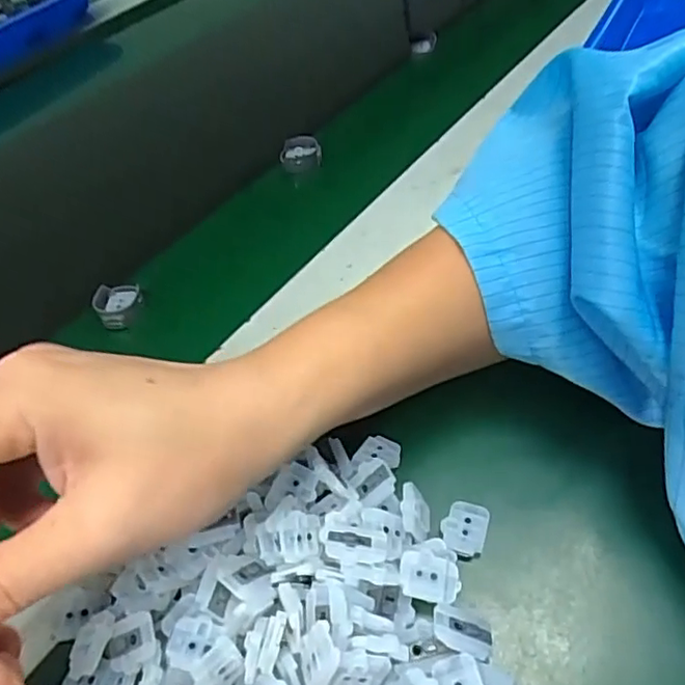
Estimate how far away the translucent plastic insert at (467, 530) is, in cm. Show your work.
Opposite edges: (464, 501), (464, 558)
Real size ≈ 2.3 cm
Size in the image = 558 - 501 = 57 px
Focal length ≈ 630 px
Depth = focal length · real size / size in the image = 630 · 2.3 / 57 = 25.4 cm
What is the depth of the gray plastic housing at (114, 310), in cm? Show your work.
Opposite edges: (91, 302), (142, 302)
Real size ≈ 2.9 cm
Size in the image = 142 - 91 = 51 px
Depth = focal length · real size / size in the image = 630 · 2.9 / 51 = 35.8 cm
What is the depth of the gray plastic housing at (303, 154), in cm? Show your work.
Opposite edges: (279, 155), (321, 155)
Real size ≈ 3.0 cm
Size in the image = 321 - 279 = 42 px
Depth = focal length · real size / size in the image = 630 · 3.0 / 42 = 45.0 cm
